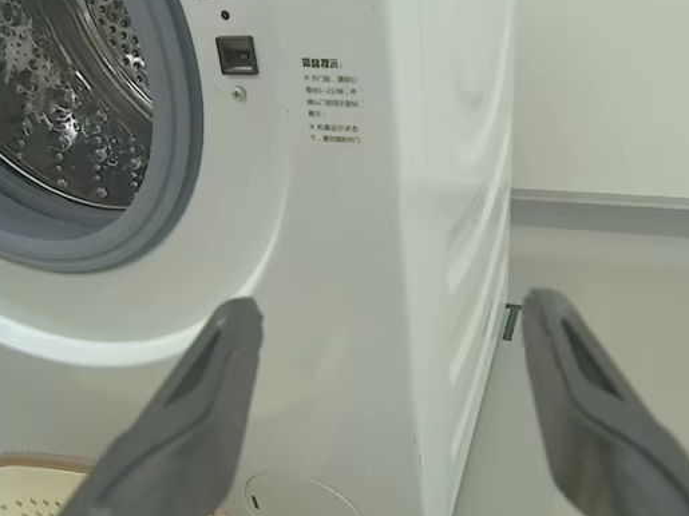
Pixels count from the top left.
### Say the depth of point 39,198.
around 0.562 m

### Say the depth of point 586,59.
around 0.900 m

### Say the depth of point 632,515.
around 0.074 m

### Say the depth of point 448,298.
around 0.489 m

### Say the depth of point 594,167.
around 0.983 m

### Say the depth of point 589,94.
around 0.926 m

